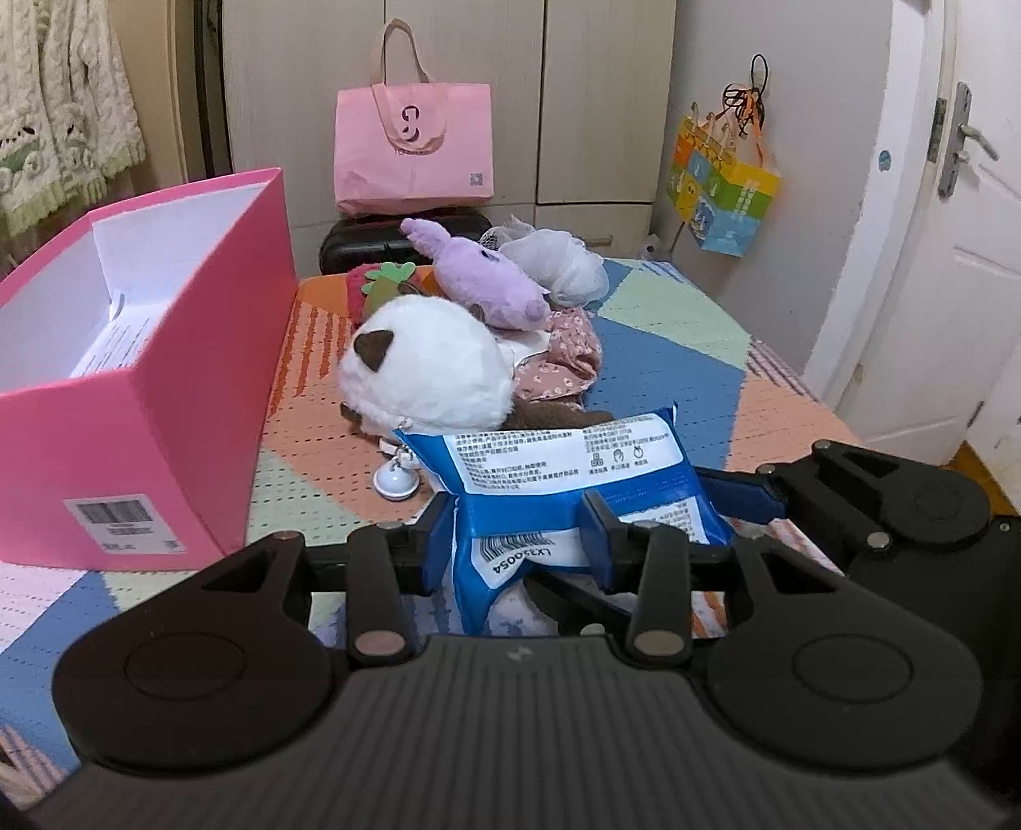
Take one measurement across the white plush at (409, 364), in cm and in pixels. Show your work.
Actual span: about 8.1 cm
Edges: (339, 365), (507, 364)
Span in the image = sqrt((507 - 339)^2 + (365 - 364)^2) = 168 px
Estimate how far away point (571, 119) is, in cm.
99.3
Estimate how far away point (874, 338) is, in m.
0.723
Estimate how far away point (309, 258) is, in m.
1.012
